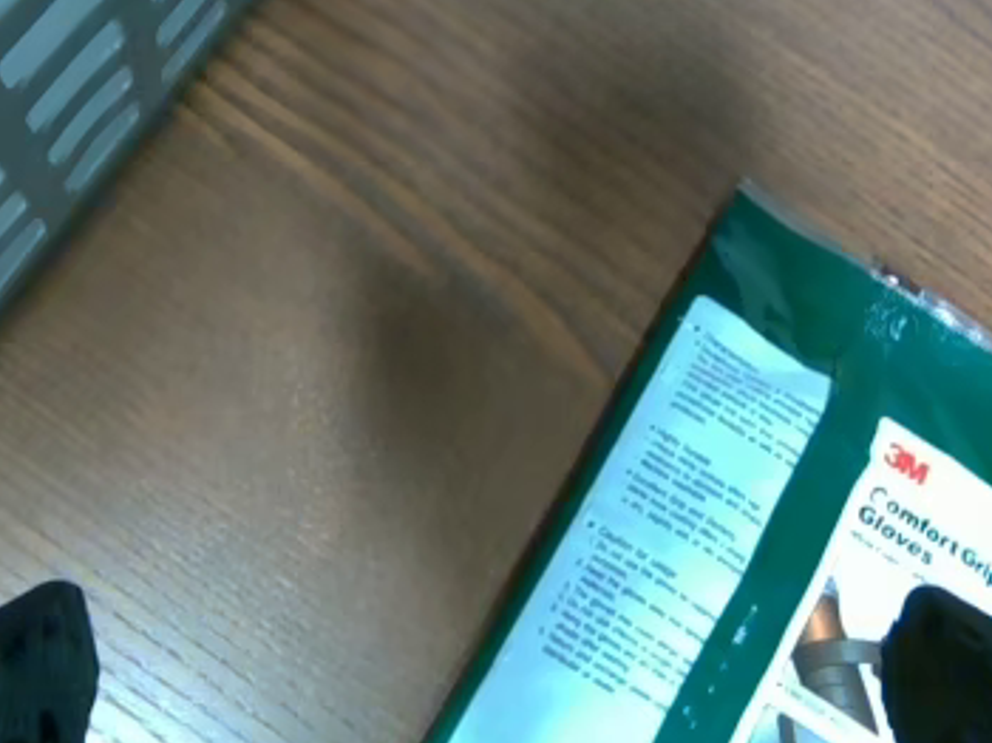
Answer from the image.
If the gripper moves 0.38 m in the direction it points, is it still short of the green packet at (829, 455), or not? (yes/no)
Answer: no
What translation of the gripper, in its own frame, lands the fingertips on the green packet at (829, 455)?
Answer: Move 4.2 in to the right, 3.6 in down and 6.4 in forward.
